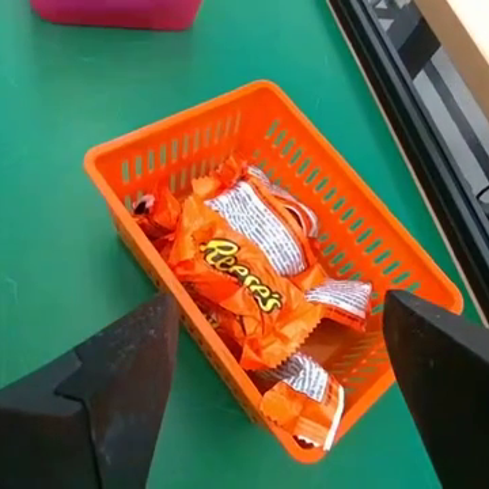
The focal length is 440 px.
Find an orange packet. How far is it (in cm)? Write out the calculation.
Location: (304, 400)
Opposite edges: (267, 371), (337, 425)
Size in pixels = √((337 - 267)² + (425 - 371)²) = 88 px
Real size ≈ 3.2 cm
Distance from the camera = focal length · real size / size in pixels = 440 · 3.2 / 88 = 16.0 cm
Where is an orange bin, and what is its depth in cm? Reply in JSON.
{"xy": [250, 121], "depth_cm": 24.3}
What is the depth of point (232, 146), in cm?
24.9
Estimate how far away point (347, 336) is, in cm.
23.6
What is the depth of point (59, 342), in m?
0.20
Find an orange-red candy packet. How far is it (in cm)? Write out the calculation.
Location: (223, 266)
Opposite edges: (174, 235), (295, 350)
Size in pixels = √((295 - 174)² + (350 - 235)²) = 167 px
Real size ≈ 7.1 cm
Distance from the camera = focal length · real size / size in pixels = 440 · 7.1 / 167 = 18.7 cm
